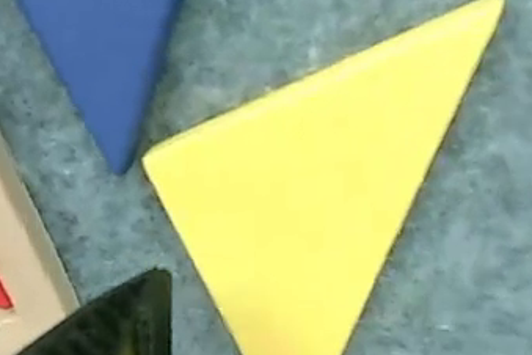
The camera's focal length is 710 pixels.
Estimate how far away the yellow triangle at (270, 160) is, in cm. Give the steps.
Actual size ~ 4.2 cm
Edges: (196, 125), (402, 222)
Apparent size = sqrt((402 - 196)**2 + (222 - 125)**2) = 228 px
Distance = focal length * actual size / apparent size = 710 * 4.2 / 228 = 13.1 cm
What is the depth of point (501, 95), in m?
0.129
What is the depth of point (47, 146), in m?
0.141
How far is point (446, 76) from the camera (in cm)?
12.1
